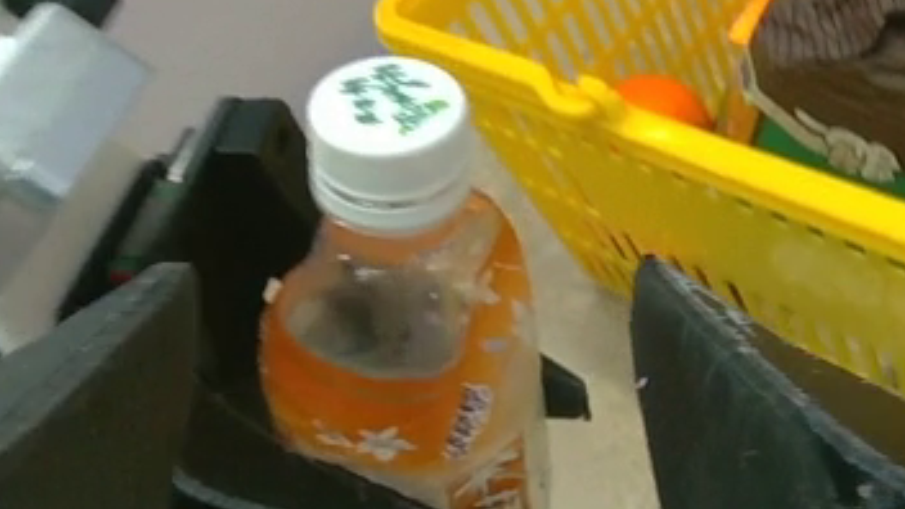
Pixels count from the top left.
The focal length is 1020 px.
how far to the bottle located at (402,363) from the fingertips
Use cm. 6 cm.
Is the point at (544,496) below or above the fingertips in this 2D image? Below.
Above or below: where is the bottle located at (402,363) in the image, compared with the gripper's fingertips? Below.
